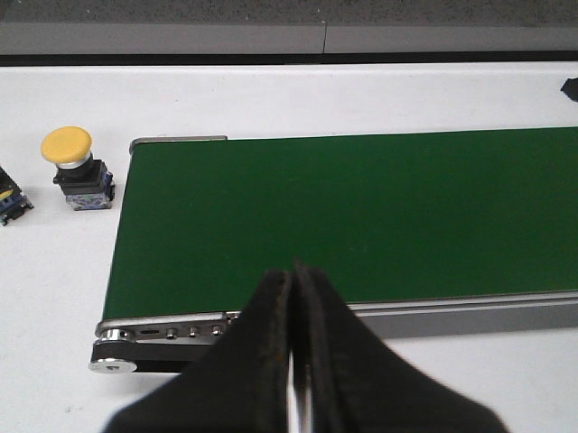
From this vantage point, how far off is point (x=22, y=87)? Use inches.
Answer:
The z-distance from the camera to point (x=22, y=87) is 19.8 in.
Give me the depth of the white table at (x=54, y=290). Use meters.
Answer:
In camera coordinates, the white table at (x=54, y=290) has a depth of 0.362 m.
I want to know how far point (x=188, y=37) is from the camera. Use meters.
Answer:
In this image, the depth of point (x=188, y=37) is roughly 0.512 m.
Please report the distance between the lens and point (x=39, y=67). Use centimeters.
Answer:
The distance between the lens and point (x=39, y=67) is 52.3 cm.
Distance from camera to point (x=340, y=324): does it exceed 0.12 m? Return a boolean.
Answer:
false
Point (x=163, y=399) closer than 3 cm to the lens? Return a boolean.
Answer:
false
